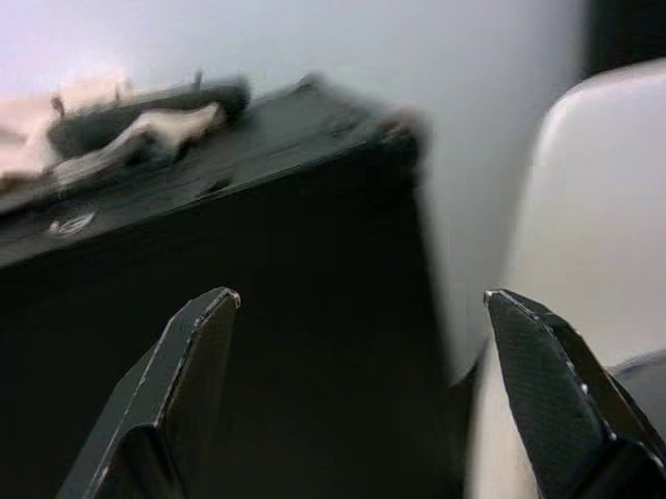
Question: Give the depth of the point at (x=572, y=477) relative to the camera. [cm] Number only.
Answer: 7.2

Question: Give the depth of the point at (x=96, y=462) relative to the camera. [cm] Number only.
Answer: 6.0

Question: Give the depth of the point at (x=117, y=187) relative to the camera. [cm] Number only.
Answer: 28.7

